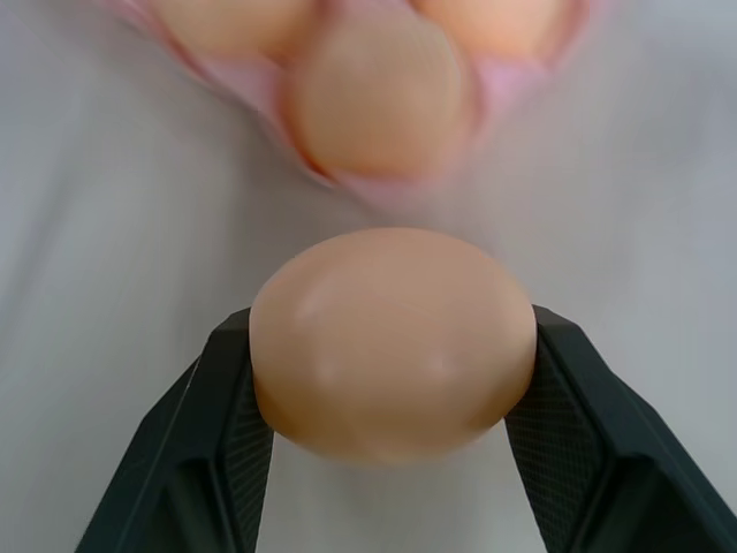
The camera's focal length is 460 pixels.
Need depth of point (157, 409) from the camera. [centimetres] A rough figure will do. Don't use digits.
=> six centimetres
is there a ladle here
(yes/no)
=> no
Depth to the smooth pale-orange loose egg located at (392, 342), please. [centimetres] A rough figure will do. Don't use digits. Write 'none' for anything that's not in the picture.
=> seven centimetres
